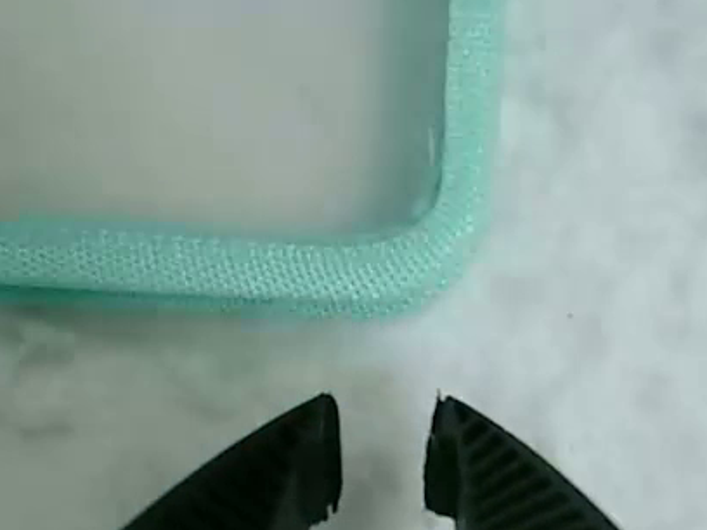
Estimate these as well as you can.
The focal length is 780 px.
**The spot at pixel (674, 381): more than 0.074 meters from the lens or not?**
Yes

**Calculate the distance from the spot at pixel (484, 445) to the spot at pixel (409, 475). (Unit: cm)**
Approximately 5.3 centimeters

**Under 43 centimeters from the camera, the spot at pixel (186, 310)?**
Yes

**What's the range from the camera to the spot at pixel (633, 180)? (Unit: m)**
Approximately 0.189 meters

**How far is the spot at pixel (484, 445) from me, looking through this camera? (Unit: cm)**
Approximately 12.3 centimeters

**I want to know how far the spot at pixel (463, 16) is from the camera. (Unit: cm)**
Approximately 18.1 centimeters

